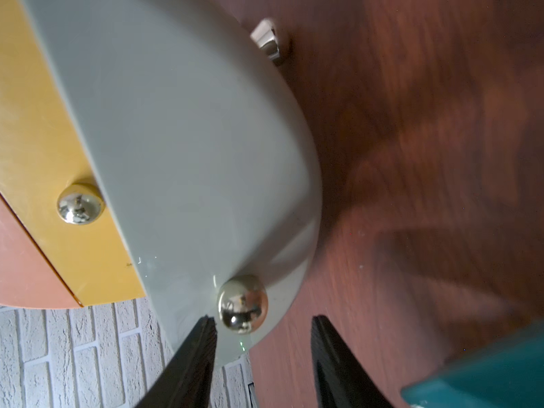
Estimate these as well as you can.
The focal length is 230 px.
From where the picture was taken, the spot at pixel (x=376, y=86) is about 87 mm away.
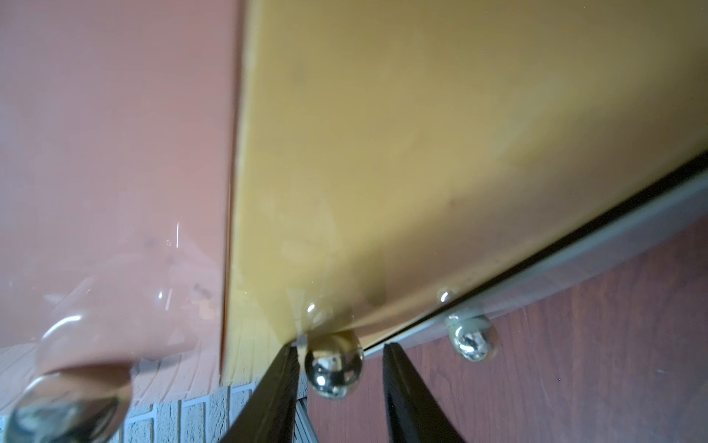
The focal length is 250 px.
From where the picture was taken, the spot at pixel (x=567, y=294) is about 137 mm away.
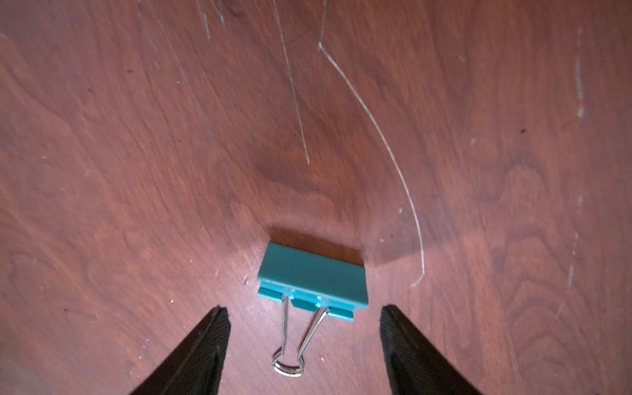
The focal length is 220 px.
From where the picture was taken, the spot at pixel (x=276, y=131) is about 97 mm away.
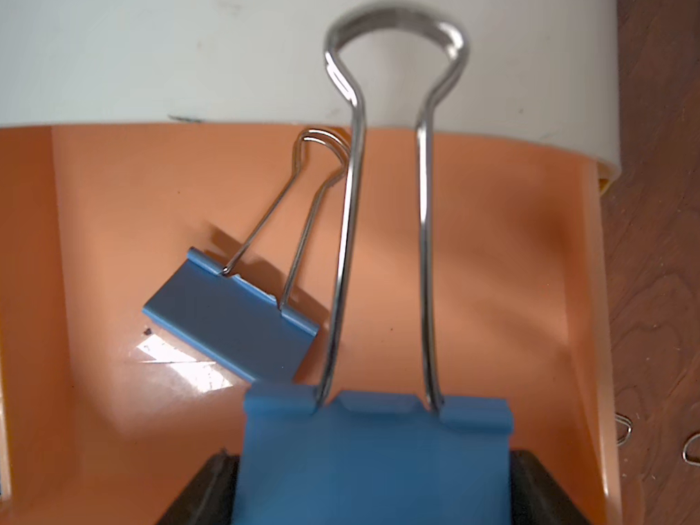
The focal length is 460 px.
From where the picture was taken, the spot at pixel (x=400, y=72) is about 84 mm away.
